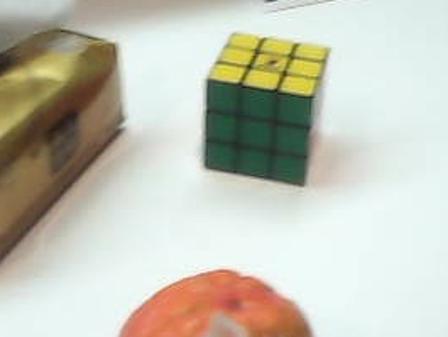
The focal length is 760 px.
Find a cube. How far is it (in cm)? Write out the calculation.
Position in the image: (262, 85)
Edges: (248, 174), (273, 37)
Span in the image = sqrt((273 - 248)**2 + (174 - 37)**2) = 139 px
Actual span ~ 7.7 cm
Distance from the camera = focal length * actual span / span in the image = 760 * 7.7 / 139 = 42.1 cm
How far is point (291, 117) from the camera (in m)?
0.391
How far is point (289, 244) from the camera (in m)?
0.374
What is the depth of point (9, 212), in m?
0.344
